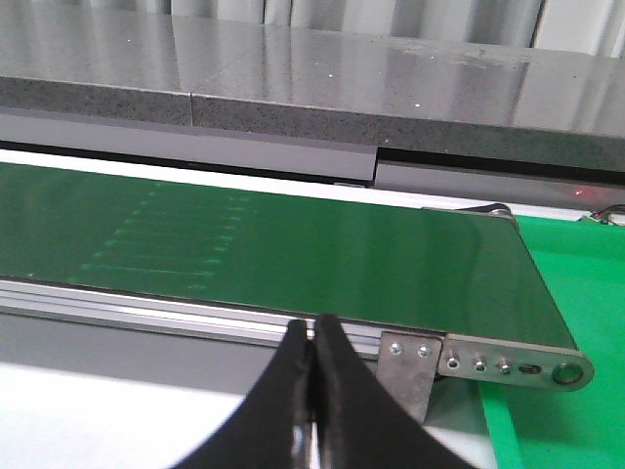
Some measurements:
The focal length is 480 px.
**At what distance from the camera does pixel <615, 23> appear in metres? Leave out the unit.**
1.032

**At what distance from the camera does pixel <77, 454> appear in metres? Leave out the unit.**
0.271

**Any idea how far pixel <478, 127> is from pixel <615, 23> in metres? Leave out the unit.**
0.752

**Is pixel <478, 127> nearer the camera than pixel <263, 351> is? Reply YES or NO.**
NO

